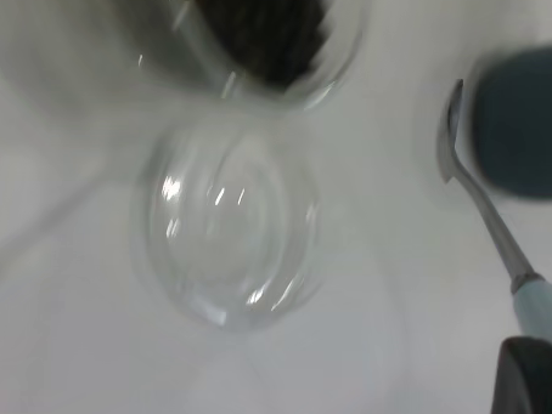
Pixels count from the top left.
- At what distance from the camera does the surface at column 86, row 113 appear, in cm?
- 26.4 cm
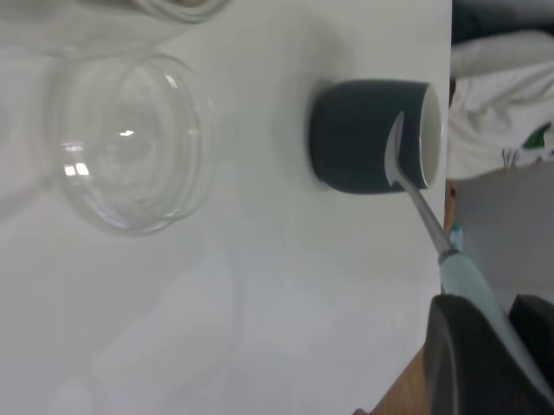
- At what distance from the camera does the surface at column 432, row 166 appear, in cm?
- 42.9 cm
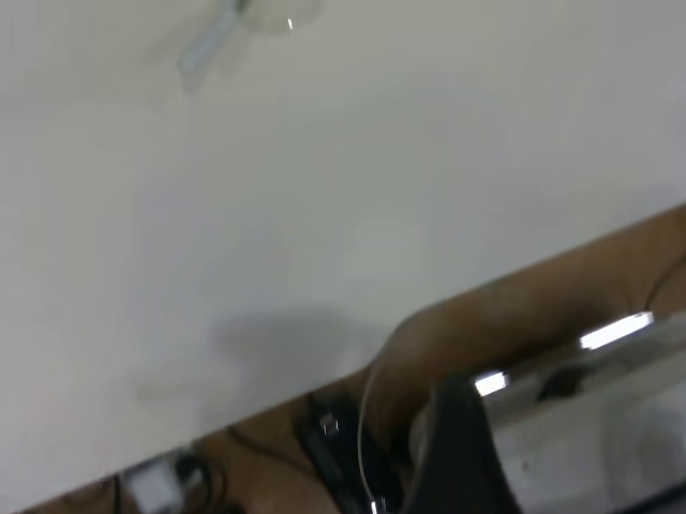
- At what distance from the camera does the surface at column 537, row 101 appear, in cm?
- 51.4 cm
